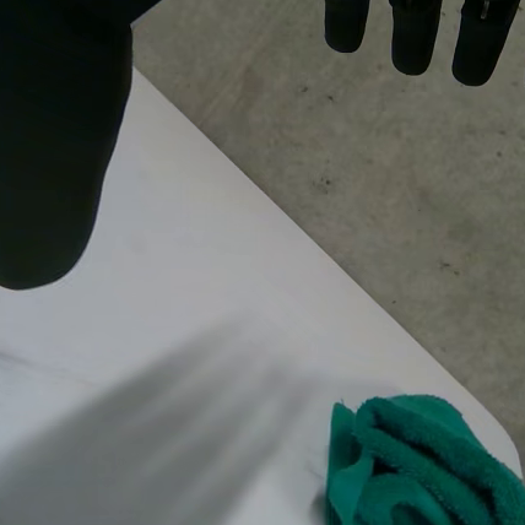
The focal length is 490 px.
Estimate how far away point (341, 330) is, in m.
0.535
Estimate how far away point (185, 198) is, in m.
0.508
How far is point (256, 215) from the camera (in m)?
0.624
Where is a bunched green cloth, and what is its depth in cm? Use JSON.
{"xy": [427, 477], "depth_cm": 29.1}
